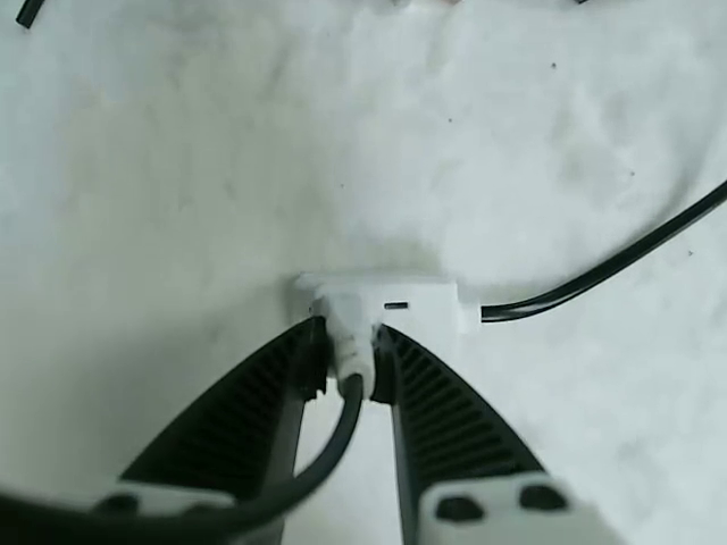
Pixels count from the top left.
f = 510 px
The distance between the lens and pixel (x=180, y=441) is 0.090 m.
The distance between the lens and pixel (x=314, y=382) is 0.123 m.
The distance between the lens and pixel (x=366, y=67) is 0.161 m.
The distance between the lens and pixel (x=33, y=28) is 0.166 m.
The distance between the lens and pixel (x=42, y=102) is 0.168 m.
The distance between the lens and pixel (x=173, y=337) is 0.172 m.
